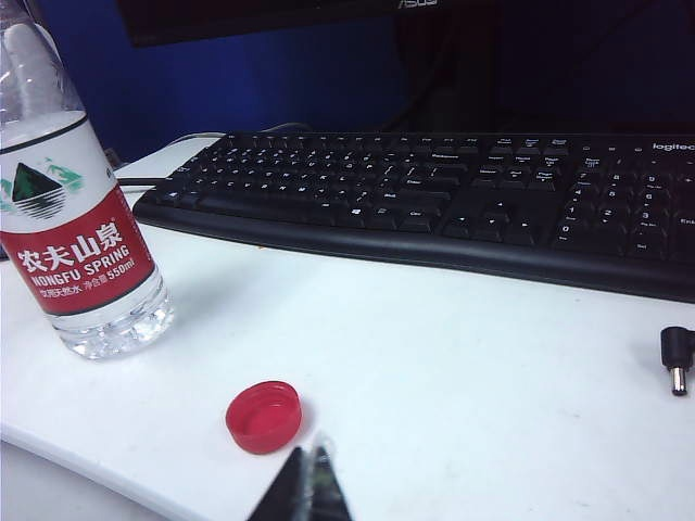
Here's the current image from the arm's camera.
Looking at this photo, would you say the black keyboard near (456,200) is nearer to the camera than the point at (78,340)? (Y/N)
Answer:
N
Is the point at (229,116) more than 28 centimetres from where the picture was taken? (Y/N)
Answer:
Y
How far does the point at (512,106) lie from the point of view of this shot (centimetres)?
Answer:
49.5 centimetres
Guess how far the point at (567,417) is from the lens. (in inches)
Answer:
8.1 inches
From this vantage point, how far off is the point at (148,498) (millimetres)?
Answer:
208 millimetres
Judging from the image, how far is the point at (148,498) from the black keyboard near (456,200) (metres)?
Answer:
0.245 metres
